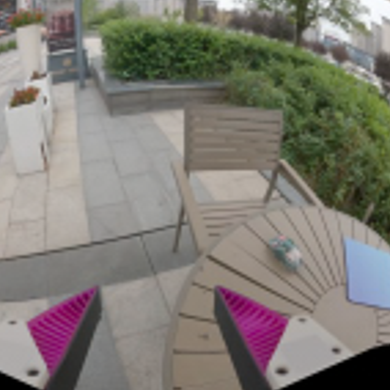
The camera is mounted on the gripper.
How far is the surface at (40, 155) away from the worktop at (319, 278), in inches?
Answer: 82.7
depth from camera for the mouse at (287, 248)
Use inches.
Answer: 20.7
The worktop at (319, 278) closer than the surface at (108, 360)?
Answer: Yes.
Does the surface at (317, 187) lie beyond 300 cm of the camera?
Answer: No.
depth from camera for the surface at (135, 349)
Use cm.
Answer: 97.7
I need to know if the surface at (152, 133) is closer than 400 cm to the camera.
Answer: Yes.
